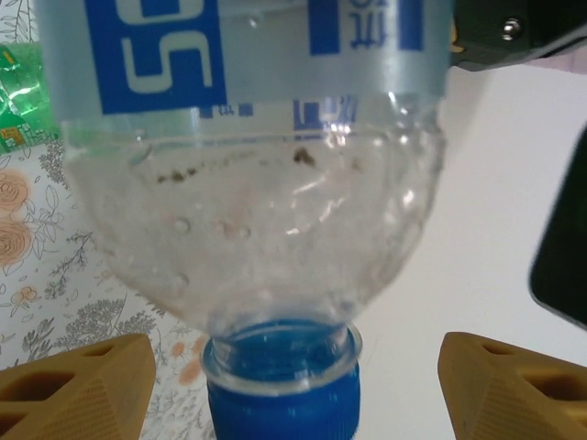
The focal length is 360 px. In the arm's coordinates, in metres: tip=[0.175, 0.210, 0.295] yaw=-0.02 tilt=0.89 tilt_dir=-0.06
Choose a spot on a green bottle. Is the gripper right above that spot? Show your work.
Green bottle: pixel (27, 126)
Going straight down, the gripper lands: left of the image
Gap right in the image ≈ 0.017 m
Gap up in the image ≈ 0.021 m
Image right, in the arm's axes = (cos(yaw), sin(yaw)) = (cos(-0.02), sin(-0.02)) = (1.000, -0.020)
Image up, in the arm's axes = (-sin(yaw), cos(yaw)) = (0.020, 1.000)
Move = gap right × image right + gap up × image up = 0.017 × (1.000, -0.020) + 0.021 × (0.020, 1.000) = (0.017, 0.021) m
Target = tip + move = (0.175, 0.210) + (0.017, 0.021) = (0.192, 0.231) m
Distance to move = √(0.017² + 0.021²) = 0.027 m
Lined up (within 0.02 m)? 0.027 ≥ 0.02, so no
